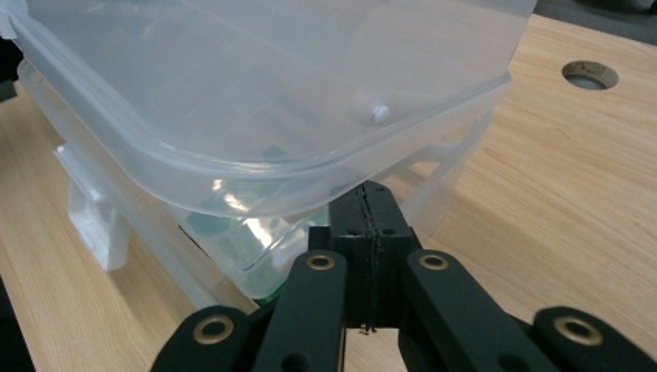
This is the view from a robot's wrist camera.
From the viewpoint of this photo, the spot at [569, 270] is 22.6 centimeters away.
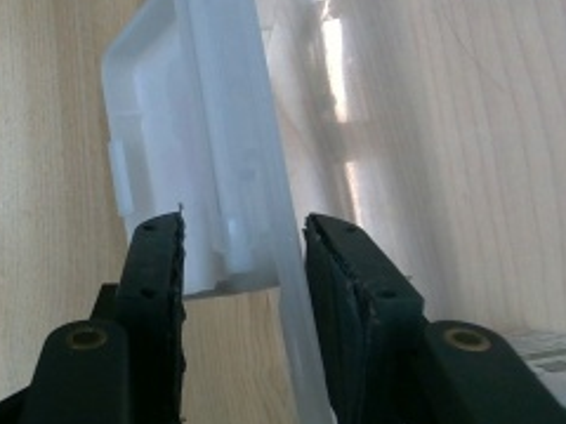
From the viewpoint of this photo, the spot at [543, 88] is 20.0 centimeters away.
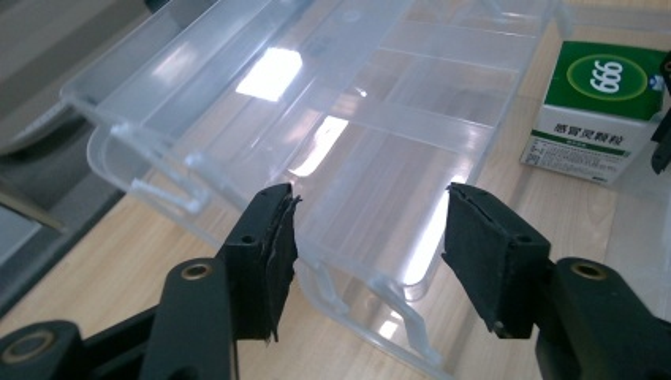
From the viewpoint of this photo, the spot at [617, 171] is 28.2 centimeters away.
